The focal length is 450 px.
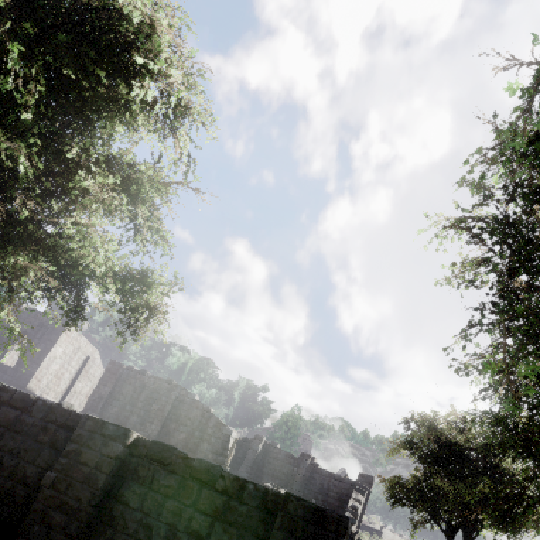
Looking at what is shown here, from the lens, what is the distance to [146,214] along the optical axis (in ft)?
34.1

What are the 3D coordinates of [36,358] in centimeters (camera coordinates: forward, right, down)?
(3407, -1792, 690)

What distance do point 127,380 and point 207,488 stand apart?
25926 mm

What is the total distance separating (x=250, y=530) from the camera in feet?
27.8

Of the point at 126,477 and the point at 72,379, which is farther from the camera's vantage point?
the point at 72,379

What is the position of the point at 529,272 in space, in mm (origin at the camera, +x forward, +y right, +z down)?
(5369, 3060, 51)

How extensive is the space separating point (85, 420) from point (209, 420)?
70.4ft

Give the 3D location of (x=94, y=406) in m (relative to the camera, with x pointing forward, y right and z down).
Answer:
(31.92, -12.75, 9.99)

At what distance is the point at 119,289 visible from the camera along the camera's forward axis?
418 inches

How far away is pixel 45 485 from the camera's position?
9253mm

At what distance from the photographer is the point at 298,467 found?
118 ft

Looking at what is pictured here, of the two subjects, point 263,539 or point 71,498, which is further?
point 71,498

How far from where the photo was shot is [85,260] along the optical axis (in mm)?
9305

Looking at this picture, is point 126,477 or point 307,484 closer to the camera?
point 126,477

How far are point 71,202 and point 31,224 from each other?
2.96ft

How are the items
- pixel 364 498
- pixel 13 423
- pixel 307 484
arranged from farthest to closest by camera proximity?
pixel 307 484 > pixel 364 498 > pixel 13 423

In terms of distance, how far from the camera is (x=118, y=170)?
8.59 m

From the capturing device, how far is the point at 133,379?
3300 centimetres

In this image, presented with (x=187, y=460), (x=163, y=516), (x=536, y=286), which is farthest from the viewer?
(x=187, y=460)

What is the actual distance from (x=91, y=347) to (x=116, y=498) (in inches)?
1298

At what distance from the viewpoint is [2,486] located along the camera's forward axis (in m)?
9.80

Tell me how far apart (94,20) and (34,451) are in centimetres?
897

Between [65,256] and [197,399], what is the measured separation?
24.6 m
